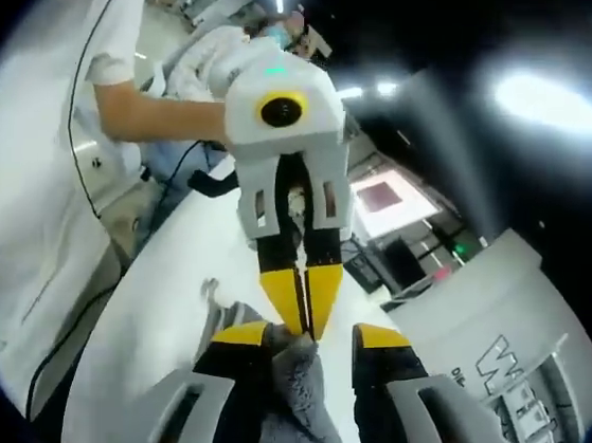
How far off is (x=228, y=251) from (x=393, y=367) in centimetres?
28.3

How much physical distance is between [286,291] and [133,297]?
0.462ft

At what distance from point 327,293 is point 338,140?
9.9cm

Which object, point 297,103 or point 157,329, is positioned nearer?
point 297,103

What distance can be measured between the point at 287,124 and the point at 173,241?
194mm

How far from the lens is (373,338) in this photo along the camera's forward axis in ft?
0.287

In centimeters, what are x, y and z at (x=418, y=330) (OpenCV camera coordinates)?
(144.5, 130.5, 215.0)

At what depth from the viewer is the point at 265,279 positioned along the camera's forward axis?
5.28 inches

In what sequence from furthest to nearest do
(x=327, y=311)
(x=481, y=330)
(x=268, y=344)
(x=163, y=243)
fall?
(x=481, y=330), (x=163, y=243), (x=327, y=311), (x=268, y=344)

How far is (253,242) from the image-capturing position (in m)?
0.146

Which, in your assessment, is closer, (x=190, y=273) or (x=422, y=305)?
(x=190, y=273)

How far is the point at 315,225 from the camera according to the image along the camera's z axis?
0.142 m

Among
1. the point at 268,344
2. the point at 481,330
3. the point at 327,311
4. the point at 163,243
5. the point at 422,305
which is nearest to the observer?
the point at 268,344

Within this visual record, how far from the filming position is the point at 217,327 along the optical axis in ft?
0.704

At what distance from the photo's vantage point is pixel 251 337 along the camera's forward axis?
0.273 ft

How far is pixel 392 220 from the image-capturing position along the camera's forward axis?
0.575 metres

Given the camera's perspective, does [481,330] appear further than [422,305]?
No

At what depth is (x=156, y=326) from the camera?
154mm

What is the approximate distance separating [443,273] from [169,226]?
116.32 inches

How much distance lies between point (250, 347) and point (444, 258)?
3938 millimetres

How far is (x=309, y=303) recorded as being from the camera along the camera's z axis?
0.426 ft

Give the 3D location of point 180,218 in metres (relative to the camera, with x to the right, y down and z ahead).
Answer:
(-0.149, -0.004, 0.263)

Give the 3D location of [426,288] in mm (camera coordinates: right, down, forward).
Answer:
(1631, 846, 2398)
